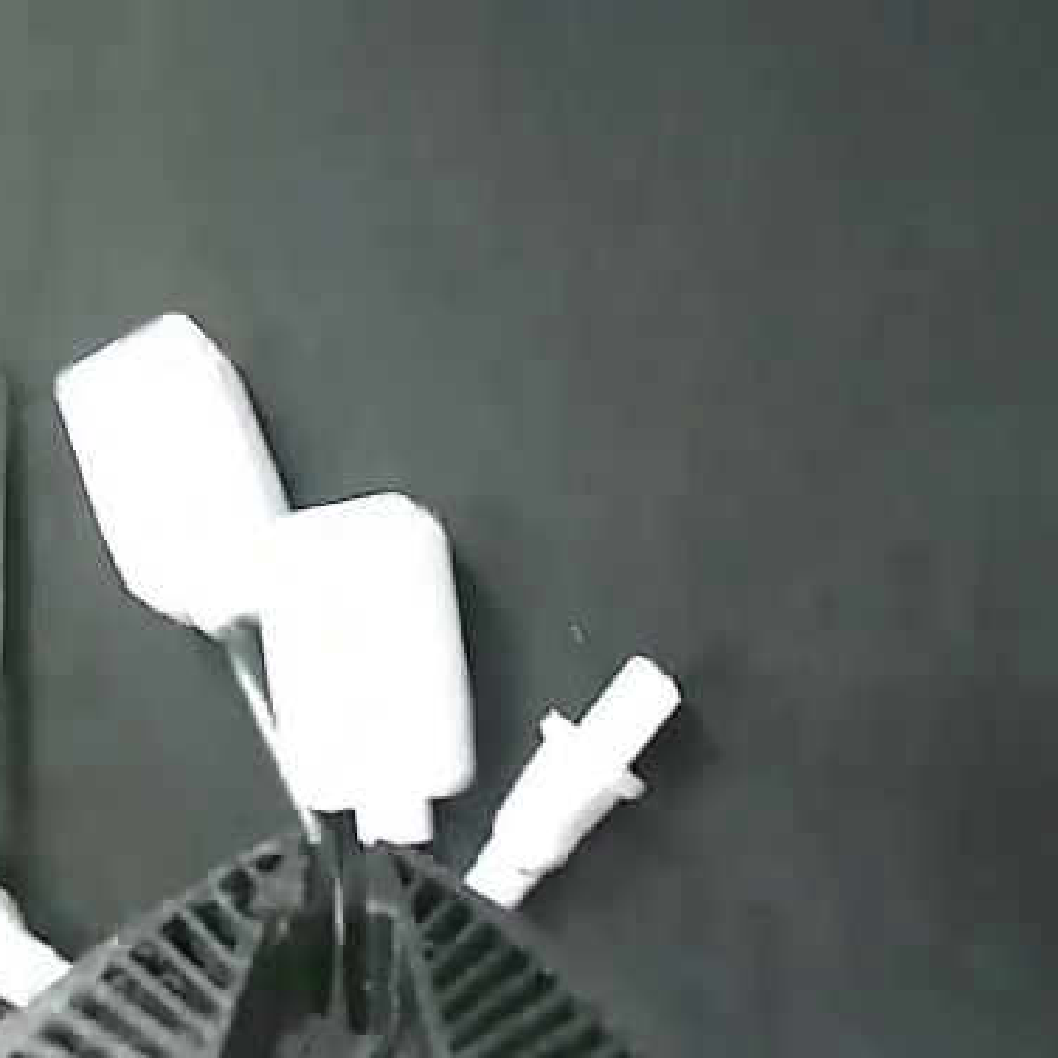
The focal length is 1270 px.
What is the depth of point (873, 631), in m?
0.211
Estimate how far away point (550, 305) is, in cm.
23.5
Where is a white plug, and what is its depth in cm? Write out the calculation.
Pixel: (575, 780)
Endpoints: (522, 898), (642, 657)
Size in pixels = sqrt((642 - 522)^2 + (898 - 657)^2) = 269 px
Actual size ≈ 4.6 cm
Distance = focal length * actual size / size in pixels = 1270 * 4.6 / 269 = 21.7 cm
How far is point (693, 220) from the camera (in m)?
0.229
